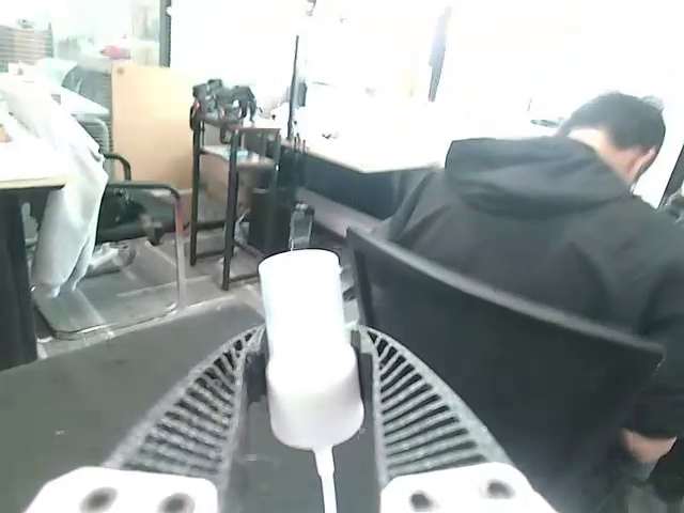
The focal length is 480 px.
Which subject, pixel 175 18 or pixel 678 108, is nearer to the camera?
pixel 678 108

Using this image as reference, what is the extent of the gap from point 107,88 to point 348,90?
1334mm

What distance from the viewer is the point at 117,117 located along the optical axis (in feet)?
8.17

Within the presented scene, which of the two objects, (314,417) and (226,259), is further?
(226,259)

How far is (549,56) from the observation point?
90.94 inches

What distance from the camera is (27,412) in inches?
20.64

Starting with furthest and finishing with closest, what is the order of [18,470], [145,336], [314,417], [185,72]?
1. [185,72]
2. [145,336]
3. [18,470]
4. [314,417]

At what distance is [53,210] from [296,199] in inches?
44.65

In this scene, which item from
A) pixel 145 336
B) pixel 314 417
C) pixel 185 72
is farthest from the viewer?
pixel 185 72

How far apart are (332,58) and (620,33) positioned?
58.36 inches

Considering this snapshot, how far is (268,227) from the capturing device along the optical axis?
227.8cm

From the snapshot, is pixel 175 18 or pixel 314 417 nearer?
pixel 314 417

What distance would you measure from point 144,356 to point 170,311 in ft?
4.37

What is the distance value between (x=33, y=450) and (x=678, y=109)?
239.2cm

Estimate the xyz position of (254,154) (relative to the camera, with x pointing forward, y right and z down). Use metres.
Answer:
(2.224, -0.371, -0.438)

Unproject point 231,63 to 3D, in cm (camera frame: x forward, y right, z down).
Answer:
(292.9, -62.8, -112.1)

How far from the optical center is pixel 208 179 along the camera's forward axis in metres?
2.54

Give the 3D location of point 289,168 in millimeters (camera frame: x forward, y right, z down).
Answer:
(2254, -217, -380)

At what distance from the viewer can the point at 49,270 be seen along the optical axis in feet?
4.73

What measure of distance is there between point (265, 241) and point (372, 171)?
645 millimetres

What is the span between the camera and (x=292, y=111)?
2331 millimetres

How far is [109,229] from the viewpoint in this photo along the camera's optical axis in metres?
1.68

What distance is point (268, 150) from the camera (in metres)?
2.23
